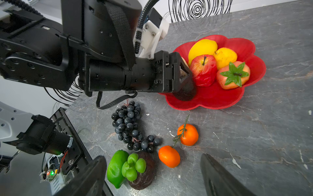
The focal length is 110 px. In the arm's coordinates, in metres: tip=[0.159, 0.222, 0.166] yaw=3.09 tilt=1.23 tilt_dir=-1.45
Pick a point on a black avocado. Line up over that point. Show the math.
Black avocado: at (186, 93)
Going straight down, the gripper lands at: (189, 180)
Error right in the picture ≈ 0.038 m, after correcting for the viewing angle (in raw pixels, the point is left of the landing spot)
Error up in the picture ≈ 0.159 m
Picture right, in the arm's axes = (cos(yaw), sin(yaw)) = (cos(3.09), sin(3.09)) = (-0.999, 0.052)
Picture up, in the arm's axes = (-sin(yaw), cos(yaw)) = (-0.052, -0.999)
Move = error right * picture right + error up * picture up = 0.038 * (-0.999, 0.052) + 0.159 * (-0.052, -0.999) = (-0.046, -0.157) m
Target = tip + move = (0.159, 0.222) + (-0.046, -0.157) = (0.113, 0.065) m
Length of the move = sqrt((-0.046)^2 + (-0.157)^2) = 0.164 m
Lined up before the move (within 0.02 m)? 0.164 >= 0.02, so no
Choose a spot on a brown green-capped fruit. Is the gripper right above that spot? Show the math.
Brown green-capped fruit: at (140, 169)
Going straight down, the gripper lands at: (189, 180)
Error right in the picture ≈ -0.071 m
Error up in the picture ≈ 0.014 m
Picture right, in the arm's axes = (cos(yaw), sin(yaw)) = (cos(3.09), sin(3.09)) = (-0.999, 0.052)
Picture up, in the arm's axes = (-sin(yaw), cos(yaw)) = (-0.052, -0.999)
Move = error right * picture right + error up * picture up = -0.071 * (-0.999, 0.052) + 0.014 * (-0.052, -0.999) = (0.070, -0.018) m
Target = tip + move = (0.159, 0.222) + (0.070, -0.018) = (0.229, 0.204) m
Length of the move = sqrt(0.070^2 + (-0.018)^2) = 0.072 m
Lined up (within 0.02 m)? 0.072 >= 0.02, so no
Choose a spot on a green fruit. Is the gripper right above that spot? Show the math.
Green fruit: at (115, 168)
Going straight down, the gripper lands at: (189, 180)
Error right in the picture ≈ -0.136 m
Error up in the picture ≈ 0.024 m
Picture right, in the arm's axes = (cos(yaw), sin(yaw)) = (cos(3.09), sin(3.09)) = (-0.999, 0.052)
Picture up, in the arm's axes = (-sin(yaw), cos(yaw)) = (-0.052, -0.999)
Move = error right * picture right + error up * picture up = -0.136 * (-0.999, 0.052) + 0.024 * (-0.052, -0.999) = (0.135, -0.031) m
Target = tip + move = (0.159, 0.222) + (0.135, -0.031) = (0.294, 0.191) m
Length of the move = sqrt(0.135^2 + (-0.031)^2) = 0.139 m
Lined up (within 0.02 m)? 0.139 >= 0.02, so no
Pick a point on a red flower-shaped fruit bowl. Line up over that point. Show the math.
Red flower-shaped fruit bowl: at (245, 44)
Going straight down, the gripper lands at: (189, 180)
Error right in the picture ≈ 0.201 m
Error up in the picture ≈ 0.241 m
Picture right, in the arm's axes = (cos(yaw), sin(yaw)) = (cos(3.09), sin(3.09)) = (-0.999, 0.052)
Picture up, in the arm's axes = (-sin(yaw), cos(yaw)) = (-0.052, -0.999)
Move = error right * picture right + error up * picture up = 0.201 * (-0.999, 0.052) + 0.241 * (-0.052, -0.999) = (-0.213, -0.230) m
Target = tip + move = (0.159, 0.222) + (-0.213, -0.230) = (-0.054, -0.008) m
Length of the move = sqrt((-0.213)^2 + (-0.230)^2) = 0.313 m
Lined up before the move (within 0.02 m)? 0.313 >= 0.02, so no
